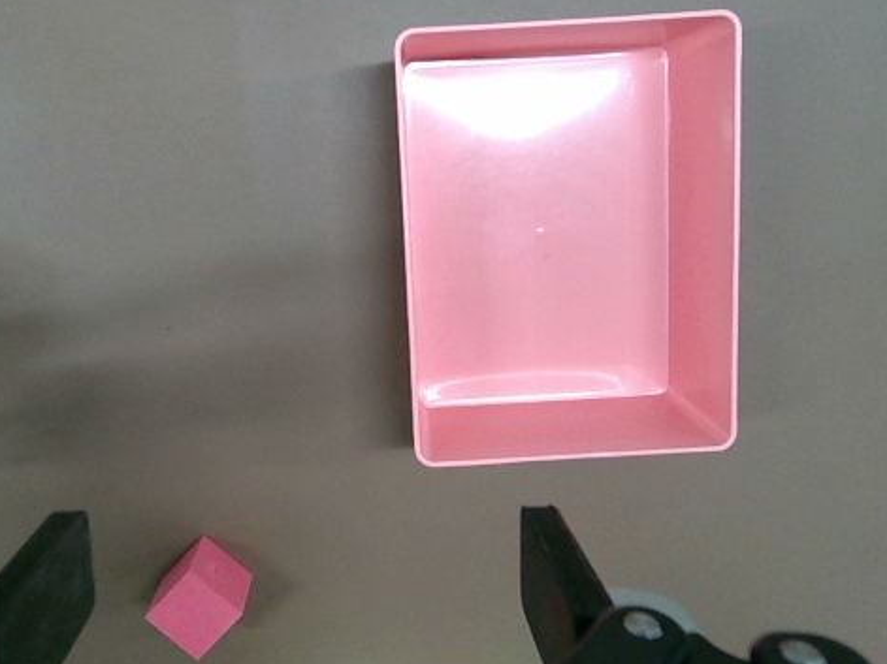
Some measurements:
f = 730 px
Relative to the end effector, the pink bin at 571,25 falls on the right.
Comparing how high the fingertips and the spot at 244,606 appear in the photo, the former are higher.
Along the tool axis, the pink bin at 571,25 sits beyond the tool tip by 37 cm.
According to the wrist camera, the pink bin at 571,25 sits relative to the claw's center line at 18 cm up.
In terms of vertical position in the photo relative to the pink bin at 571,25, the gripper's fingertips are further down.
